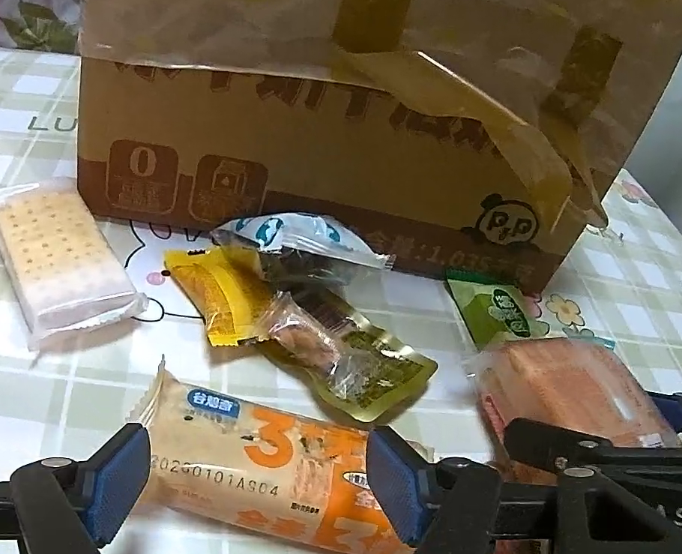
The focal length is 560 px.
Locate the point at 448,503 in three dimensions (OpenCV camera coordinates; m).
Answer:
(0.019, 0.037, 0.087)

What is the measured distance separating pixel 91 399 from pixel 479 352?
20.0 centimetres

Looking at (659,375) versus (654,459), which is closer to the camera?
(654,459)

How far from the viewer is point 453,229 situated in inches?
12.29

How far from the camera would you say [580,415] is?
0.732ft

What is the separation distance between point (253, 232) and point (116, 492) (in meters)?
0.15

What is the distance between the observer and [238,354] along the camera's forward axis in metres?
0.25

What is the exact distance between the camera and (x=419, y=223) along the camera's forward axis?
30.7 cm

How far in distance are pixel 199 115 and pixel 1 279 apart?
0.408ft

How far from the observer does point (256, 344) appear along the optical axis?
257 mm

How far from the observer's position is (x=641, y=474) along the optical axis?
17.0 centimetres

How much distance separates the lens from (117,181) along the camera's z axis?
26.8cm

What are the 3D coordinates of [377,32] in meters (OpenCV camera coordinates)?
(0.019, -0.106, 0.229)

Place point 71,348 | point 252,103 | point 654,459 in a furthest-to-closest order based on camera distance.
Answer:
point 252,103 → point 71,348 → point 654,459

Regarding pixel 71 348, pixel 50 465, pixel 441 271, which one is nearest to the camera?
pixel 50 465

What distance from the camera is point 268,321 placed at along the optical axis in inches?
9.60

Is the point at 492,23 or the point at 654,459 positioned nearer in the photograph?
the point at 654,459

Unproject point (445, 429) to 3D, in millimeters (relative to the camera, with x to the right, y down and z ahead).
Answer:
(51, 71, 256)

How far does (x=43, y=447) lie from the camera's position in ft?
0.60

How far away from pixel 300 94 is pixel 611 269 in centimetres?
31.1

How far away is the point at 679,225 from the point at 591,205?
100.4 cm

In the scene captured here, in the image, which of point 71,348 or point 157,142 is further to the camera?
point 157,142

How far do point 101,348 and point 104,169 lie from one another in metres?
0.10
